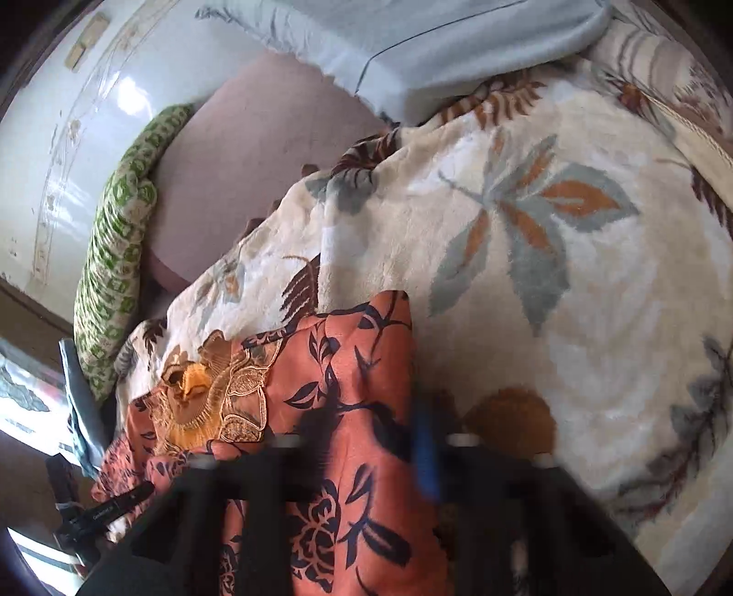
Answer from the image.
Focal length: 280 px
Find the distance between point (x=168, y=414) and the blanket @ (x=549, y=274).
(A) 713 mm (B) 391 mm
B

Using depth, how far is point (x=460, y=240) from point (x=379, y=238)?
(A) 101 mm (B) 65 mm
B

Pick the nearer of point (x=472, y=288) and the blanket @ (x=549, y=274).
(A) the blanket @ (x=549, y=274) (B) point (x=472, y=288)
A

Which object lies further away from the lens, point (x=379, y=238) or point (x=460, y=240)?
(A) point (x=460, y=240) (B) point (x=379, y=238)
B

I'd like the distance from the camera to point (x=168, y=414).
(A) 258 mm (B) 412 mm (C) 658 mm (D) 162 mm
A

